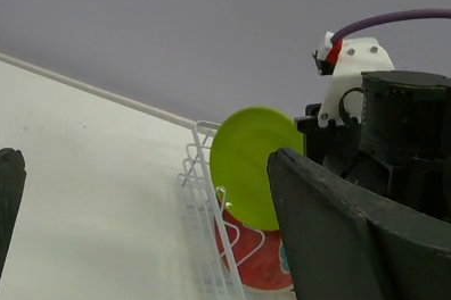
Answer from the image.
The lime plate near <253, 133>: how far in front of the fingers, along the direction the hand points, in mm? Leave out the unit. 242
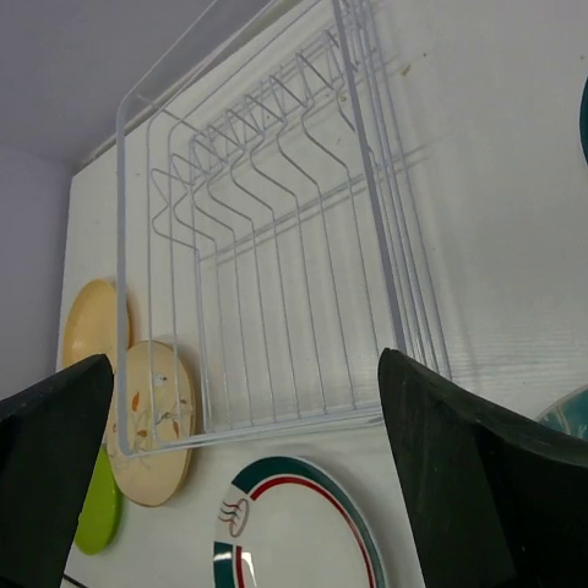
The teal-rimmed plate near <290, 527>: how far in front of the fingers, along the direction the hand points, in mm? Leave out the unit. 38
